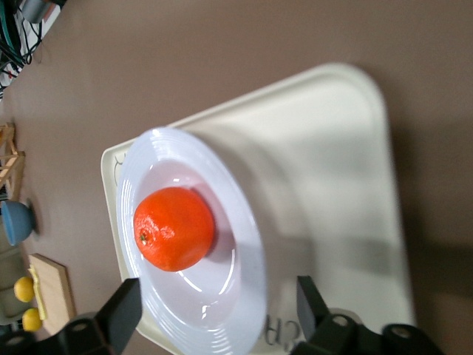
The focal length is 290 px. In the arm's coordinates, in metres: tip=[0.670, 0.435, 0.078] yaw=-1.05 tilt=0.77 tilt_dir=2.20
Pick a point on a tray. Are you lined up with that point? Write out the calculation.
Tray: pixel (303, 142)
Spot straight below the gripper: (295, 241)
Error right in the image ~ 0.004 m
Error up in the image ~ 0.076 m
Image right, in the arm's axes = (cos(yaw), sin(yaw)) = (cos(-1.05), sin(-1.05)) = (0.498, -0.867)
Image up, in the arm's axes = (-sin(yaw), cos(yaw)) = (0.867, 0.498)
Move = error right * image right + error up * image up = 0.004 * (0.498, -0.867) + 0.076 * (0.867, 0.498) = (0.068, 0.034) m
New position = tip + move = (0.670, 0.435) + (0.068, 0.034) = (0.738, 0.469) m
Length of the move = sqrt(0.068**2 + 0.034**2) = 0.076 m
Lined up (within 0.02 m)? 0.076 >= 0.02, so no
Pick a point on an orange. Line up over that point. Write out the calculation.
Orange: pixel (173, 220)
Spot straight below the gripper: (295, 241)
Error right in the image ~ -0.092 m
Error up in the image ~ 0.008 m
Image right, in the arm's axes = (cos(yaw), sin(yaw)) = (cos(-1.05), sin(-1.05)) = (0.498, -0.867)
Image up, in the arm's axes = (-sin(yaw), cos(yaw)) = (0.867, 0.498)
Move = error right * image right + error up * image up = -0.092 * (0.498, -0.867) + 0.008 * (0.867, 0.498) = (-0.039, 0.084) m
New position = tip + move = (0.670, 0.435) + (-0.039, 0.084) = (0.631, 0.519) m
Length of the move = sqrt((-0.039)**2 + 0.084**2) = 0.093 m
Already lined up (within 0.02 m)? 0.093 >= 0.02, so no
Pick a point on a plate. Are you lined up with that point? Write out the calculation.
Plate: pixel (208, 306)
Spot straight below the gripper: (295, 241)
Error right in the image ~ -0.097 m
Error up in the image ~ -0.099 m
Image right, in the arm's axes = (cos(yaw), sin(yaw)) = (cos(-1.05), sin(-1.05)) = (0.498, -0.867)
Image up, in the arm's axes = (-sin(yaw), cos(yaw)) = (0.867, 0.498)
Move = error right * image right + error up * image up = -0.097 * (0.498, -0.867) + (-0.099) * (0.867, 0.498) = (-0.134, 0.035) m
New position = tip + move = (0.670, 0.435) + (-0.134, 0.035) = (0.536, 0.470) m
Length of the move = sqrt((-0.134)**2 + 0.035**2) = 0.138 m
Lined up (within 0.02 m)? 0.138 >= 0.02, so no
